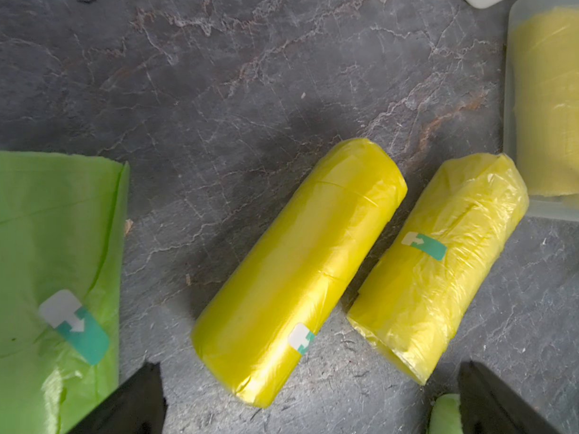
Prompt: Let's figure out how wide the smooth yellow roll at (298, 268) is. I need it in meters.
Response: 0.048 m

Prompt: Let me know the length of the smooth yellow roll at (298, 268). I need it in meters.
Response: 0.128 m

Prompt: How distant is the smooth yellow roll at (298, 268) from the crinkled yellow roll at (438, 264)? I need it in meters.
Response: 0.085 m

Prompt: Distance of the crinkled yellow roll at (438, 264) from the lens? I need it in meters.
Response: 0.182 m

